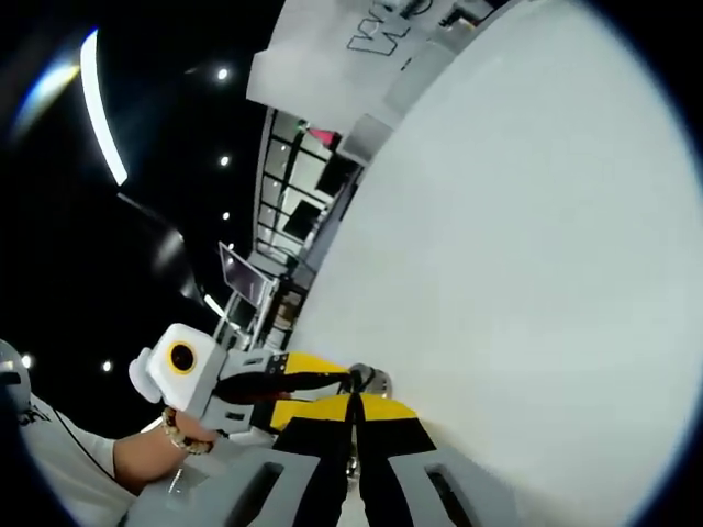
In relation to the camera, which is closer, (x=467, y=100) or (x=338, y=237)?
(x=467, y=100)

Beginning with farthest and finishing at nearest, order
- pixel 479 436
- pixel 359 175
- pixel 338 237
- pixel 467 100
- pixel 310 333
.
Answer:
pixel 359 175 > pixel 338 237 > pixel 310 333 > pixel 467 100 > pixel 479 436

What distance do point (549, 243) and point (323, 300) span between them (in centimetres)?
43.3

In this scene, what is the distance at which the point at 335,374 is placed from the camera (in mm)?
154

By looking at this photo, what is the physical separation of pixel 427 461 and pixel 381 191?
483mm

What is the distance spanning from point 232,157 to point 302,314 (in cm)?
361.8

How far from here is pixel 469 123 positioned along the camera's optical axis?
201mm

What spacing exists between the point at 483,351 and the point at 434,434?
4.4 centimetres

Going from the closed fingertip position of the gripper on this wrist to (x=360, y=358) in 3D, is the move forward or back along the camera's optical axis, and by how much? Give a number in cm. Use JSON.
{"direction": "forward", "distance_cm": 7.1}

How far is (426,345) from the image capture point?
0.13 metres

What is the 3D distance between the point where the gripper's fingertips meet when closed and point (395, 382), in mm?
24

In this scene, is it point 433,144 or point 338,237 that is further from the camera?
point 338,237

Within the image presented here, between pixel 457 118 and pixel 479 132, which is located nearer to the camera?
pixel 479 132

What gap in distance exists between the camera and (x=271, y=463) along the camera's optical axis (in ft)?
0.16

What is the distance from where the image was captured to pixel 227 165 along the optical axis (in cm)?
303.9

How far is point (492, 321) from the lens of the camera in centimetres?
9.1

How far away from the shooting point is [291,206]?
459.8 centimetres

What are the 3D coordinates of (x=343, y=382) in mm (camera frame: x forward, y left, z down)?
(147, 7, 69)

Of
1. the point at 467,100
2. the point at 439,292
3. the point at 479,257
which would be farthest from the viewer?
the point at 467,100

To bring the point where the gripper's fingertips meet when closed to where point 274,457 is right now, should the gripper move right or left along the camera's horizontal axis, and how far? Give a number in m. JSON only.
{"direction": "left", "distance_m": 0.027}

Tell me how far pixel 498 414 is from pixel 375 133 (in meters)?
1.91

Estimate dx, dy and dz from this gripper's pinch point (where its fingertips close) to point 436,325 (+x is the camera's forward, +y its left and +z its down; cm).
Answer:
(0.2, -4.4, -3.6)

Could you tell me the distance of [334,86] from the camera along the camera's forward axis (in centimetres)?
177.9

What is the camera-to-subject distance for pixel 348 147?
1600mm

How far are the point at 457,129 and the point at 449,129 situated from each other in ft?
0.11

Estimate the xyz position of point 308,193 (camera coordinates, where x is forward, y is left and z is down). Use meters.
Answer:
(4.202, 0.891, -1.690)

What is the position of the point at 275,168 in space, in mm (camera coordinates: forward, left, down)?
(3811, 1483, -2116)
